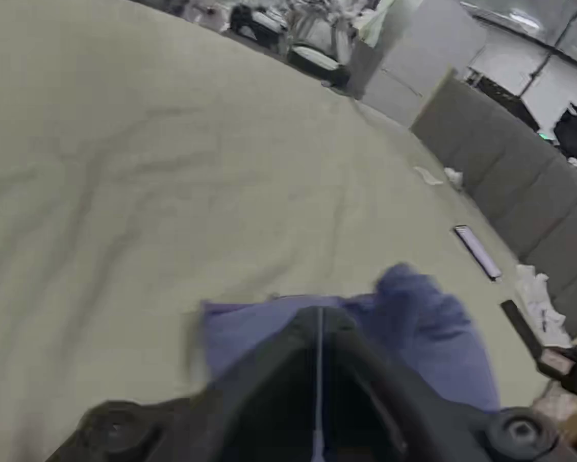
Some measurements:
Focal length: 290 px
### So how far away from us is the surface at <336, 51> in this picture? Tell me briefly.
Looks like 2.67 meters.

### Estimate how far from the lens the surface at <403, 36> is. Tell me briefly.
Maybe 2.47 meters.

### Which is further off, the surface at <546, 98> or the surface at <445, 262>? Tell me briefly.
The surface at <546, 98>.

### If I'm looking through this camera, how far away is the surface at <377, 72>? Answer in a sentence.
The depth is 2.79 meters.

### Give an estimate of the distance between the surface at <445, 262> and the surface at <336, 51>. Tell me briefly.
Looks like 2.95 meters.

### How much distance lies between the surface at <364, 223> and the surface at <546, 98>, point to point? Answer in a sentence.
My estimate is 6.53 meters.

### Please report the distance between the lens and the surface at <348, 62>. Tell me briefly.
About 2.77 meters from the camera.

